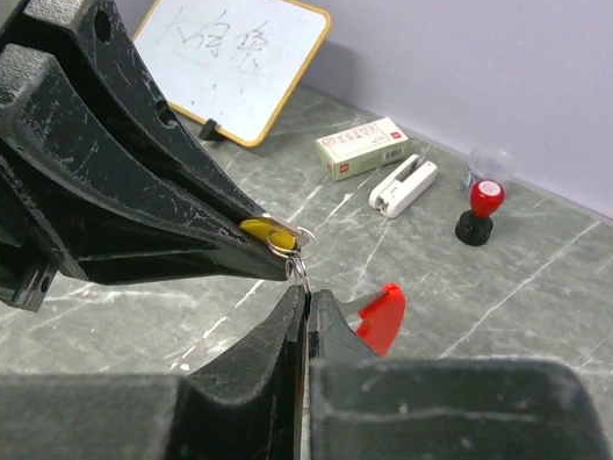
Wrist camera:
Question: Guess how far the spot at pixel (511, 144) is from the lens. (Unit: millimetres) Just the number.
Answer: 611

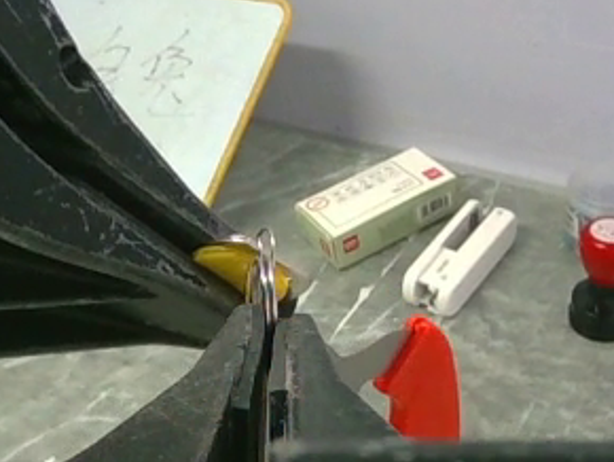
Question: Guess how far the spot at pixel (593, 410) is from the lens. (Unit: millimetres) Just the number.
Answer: 486

